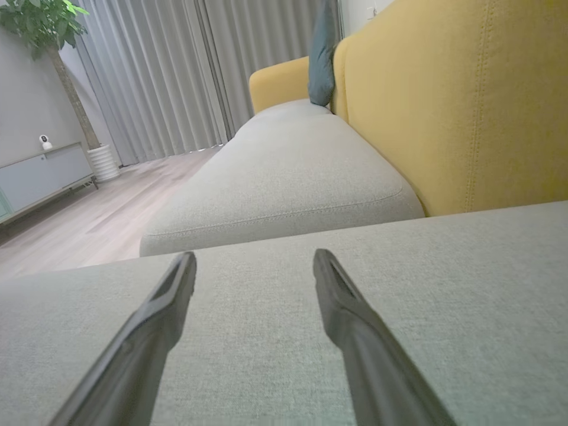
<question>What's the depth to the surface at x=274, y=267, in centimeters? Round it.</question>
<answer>about 29 cm</answer>
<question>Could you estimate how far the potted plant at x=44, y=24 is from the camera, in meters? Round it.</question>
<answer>about 2.56 m</answer>
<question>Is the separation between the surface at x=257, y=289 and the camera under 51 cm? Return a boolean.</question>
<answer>true</answer>
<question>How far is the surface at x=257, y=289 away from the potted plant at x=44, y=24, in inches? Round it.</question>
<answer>about 146 in</answer>
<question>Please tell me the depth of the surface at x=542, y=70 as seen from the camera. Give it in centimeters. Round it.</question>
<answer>about 37 cm</answer>
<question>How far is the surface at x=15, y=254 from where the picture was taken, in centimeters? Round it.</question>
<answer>about 158 cm</answer>
